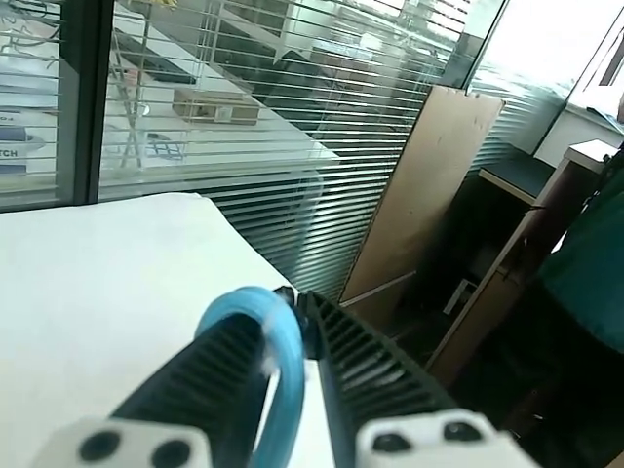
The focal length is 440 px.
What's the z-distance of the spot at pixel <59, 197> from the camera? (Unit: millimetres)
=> It's 647 millimeters away.
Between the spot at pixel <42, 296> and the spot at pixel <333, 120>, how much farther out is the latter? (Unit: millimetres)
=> Around 417 millimeters deeper.
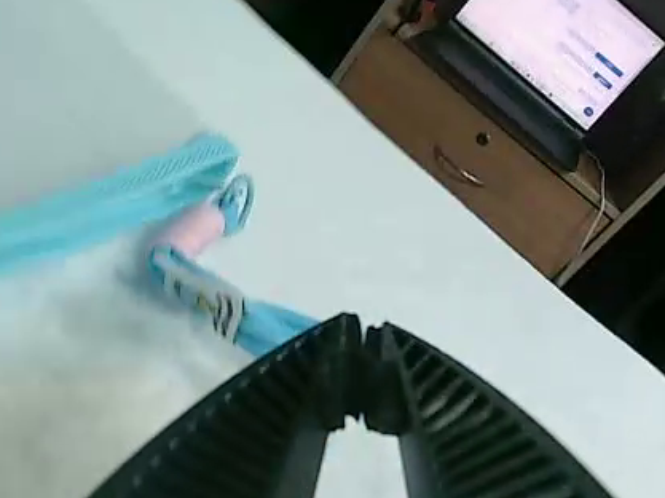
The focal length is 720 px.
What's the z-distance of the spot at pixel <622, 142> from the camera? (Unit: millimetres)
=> It's 1360 millimeters away.
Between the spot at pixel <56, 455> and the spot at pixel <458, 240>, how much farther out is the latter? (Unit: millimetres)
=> Around 230 millimeters deeper.
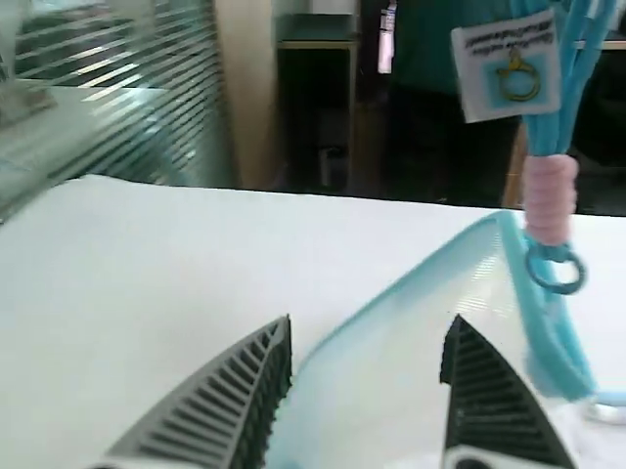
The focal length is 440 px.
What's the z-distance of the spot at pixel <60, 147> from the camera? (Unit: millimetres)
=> It's 696 millimeters away.
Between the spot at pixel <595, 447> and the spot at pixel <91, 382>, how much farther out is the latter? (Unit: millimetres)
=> Around 75 millimeters deeper.
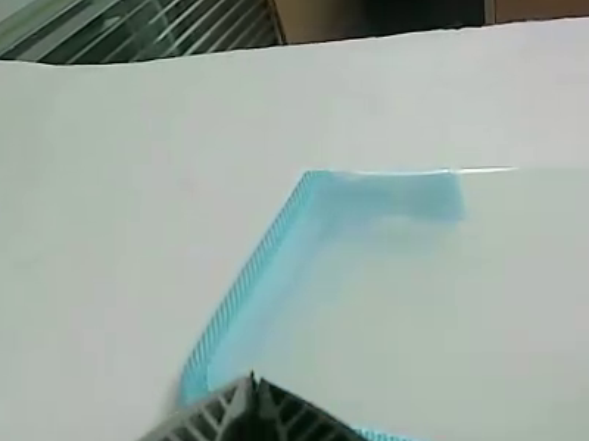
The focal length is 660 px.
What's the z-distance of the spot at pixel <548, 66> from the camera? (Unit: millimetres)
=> It's 357 millimeters away.
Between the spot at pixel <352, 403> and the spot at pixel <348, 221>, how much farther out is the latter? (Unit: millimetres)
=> Around 82 millimeters deeper.
